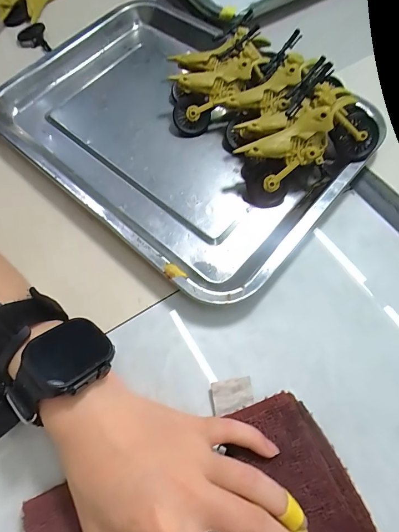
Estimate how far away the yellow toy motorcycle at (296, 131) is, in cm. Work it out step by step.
Opposite edges: (247, 197), (374, 129)
True size ≈ 12.8 cm
Size in the image = √((374 − 247)² + (197 − 129)²) = 144 px
Focal length ≈ 320 px
Distance = focal length × true size / size in the image = 320 × 12.8 / 144 = 28.4 cm
